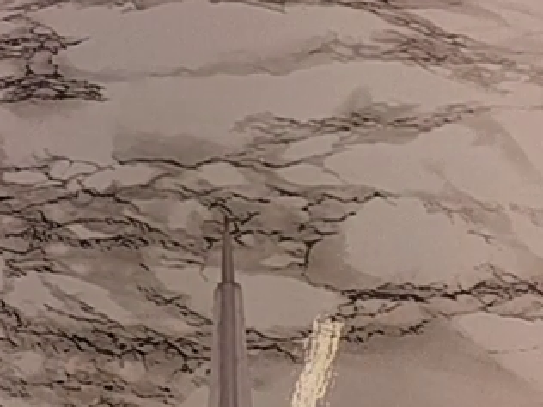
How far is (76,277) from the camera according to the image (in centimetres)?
23.5

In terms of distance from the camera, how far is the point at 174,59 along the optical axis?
31.7 centimetres

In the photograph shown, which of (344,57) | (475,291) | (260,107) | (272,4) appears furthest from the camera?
(272,4)

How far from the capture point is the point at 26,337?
0.22 meters

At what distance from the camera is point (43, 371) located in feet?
0.69

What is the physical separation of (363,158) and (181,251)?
0.310 ft

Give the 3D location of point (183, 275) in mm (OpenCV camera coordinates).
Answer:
(-36, 29, 237)

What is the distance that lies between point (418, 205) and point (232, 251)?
0.08m

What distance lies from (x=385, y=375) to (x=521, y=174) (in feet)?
0.40

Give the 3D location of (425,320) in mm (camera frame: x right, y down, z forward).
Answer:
(60, 46, 224)

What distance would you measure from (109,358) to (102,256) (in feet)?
0.15

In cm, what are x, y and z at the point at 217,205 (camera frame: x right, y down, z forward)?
(-2.4, 0.1, 25.7)

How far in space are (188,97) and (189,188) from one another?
0.06 metres

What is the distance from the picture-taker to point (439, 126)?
0.934 feet

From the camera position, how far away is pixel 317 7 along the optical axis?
1.129ft

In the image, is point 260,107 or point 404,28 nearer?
point 260,107

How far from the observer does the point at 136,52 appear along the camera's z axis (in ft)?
1.05

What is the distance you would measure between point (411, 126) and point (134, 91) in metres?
0.14

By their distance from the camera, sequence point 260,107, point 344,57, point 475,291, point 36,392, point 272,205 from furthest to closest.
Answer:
point 344,57, point 260,107, point 272,205, point 475,291, point 36,392

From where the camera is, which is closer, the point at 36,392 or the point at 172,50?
the point at 36,392

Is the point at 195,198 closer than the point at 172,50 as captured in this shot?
Yes

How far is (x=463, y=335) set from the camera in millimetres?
220

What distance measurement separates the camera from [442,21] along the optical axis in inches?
13.28
